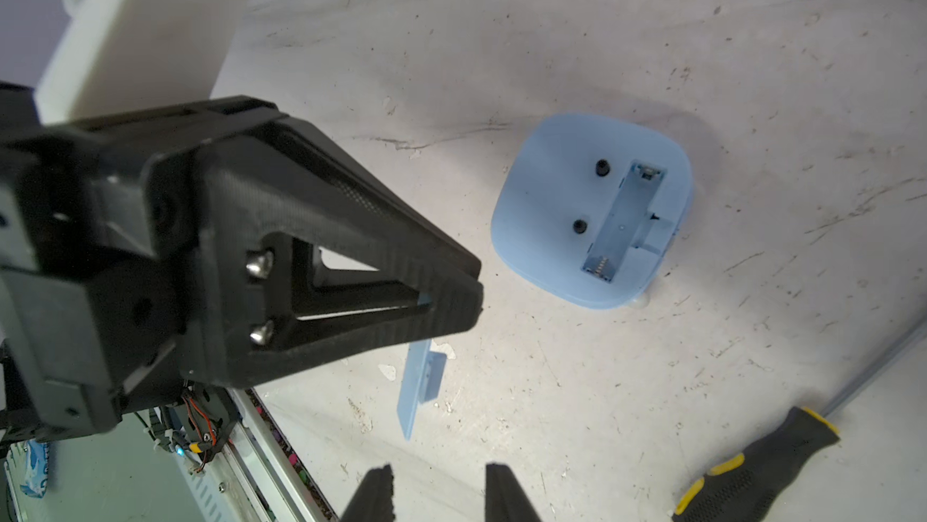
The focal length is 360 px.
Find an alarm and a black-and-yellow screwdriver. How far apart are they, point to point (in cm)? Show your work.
Alarm: at (555, 219), depth: about 19.7 cm
Black-and-yellow screwdriver: at (753, 479), depth: about 16.8 cm
Difference in the image plane: about 14.4 cm
Depth difference = 19.7 - 16.8 = 2.9 cm
Total distance = sqrt(difference in the image plane^2 + depth difference^2) = sqrt(14.4^2 + 2.9^2) = 14.7 cm
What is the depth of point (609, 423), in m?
0.21
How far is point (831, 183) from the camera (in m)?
0.17
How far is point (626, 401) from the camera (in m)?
0.21
